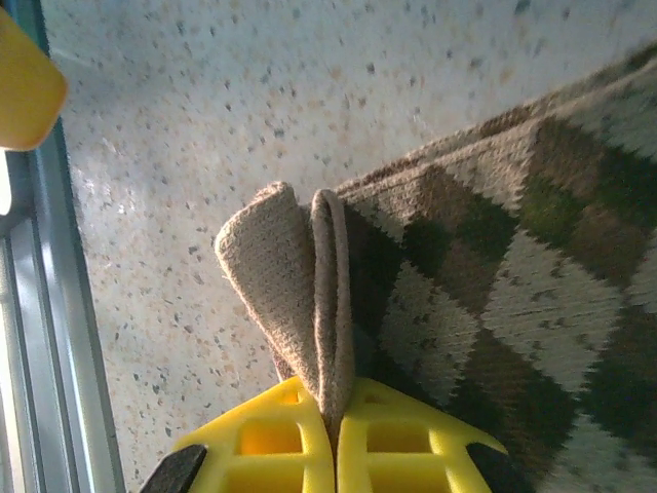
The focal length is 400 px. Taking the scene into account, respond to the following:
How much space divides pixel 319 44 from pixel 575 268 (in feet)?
0.314

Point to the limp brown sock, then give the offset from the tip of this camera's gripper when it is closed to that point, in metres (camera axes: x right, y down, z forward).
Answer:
[482, 298], offset (0.035, -0.023, 0.002)

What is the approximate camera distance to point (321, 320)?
7.9 cm

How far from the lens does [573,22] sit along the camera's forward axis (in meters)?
0.091

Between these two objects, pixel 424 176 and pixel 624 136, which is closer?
pixel 624 136

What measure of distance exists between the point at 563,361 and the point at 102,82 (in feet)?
0.675

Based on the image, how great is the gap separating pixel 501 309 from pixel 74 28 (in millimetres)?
226

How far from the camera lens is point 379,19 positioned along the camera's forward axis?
114 mm

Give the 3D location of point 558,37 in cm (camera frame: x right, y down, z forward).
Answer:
(5.3, -4.9, 9.2)

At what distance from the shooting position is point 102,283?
0.176 metres

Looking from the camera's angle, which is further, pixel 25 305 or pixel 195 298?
pixel 25 305

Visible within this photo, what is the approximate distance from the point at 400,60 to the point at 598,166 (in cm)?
5.8

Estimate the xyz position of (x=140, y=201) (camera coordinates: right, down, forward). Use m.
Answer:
(-0.078, -0.020, 0.165)

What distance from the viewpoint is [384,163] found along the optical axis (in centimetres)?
11.2

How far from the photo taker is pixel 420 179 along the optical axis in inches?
4.11

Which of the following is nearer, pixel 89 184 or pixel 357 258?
pixel 357 258

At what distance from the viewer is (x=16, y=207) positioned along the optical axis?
0.679 feet

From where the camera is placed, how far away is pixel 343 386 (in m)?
0.077
